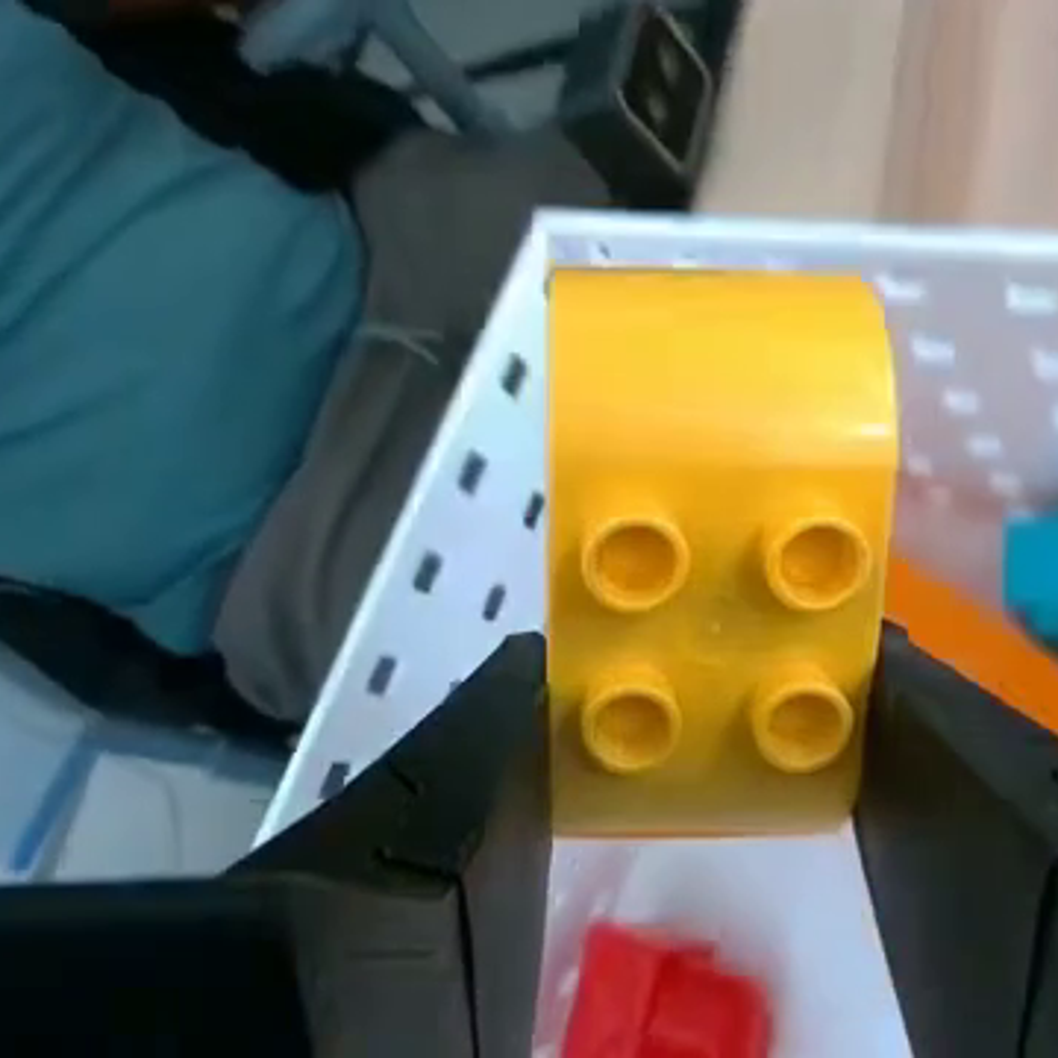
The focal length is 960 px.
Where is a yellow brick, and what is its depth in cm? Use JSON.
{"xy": [721, 368], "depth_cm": 8.3}
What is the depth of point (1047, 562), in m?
0.203
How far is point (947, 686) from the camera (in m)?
0.089
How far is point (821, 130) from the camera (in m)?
0.314
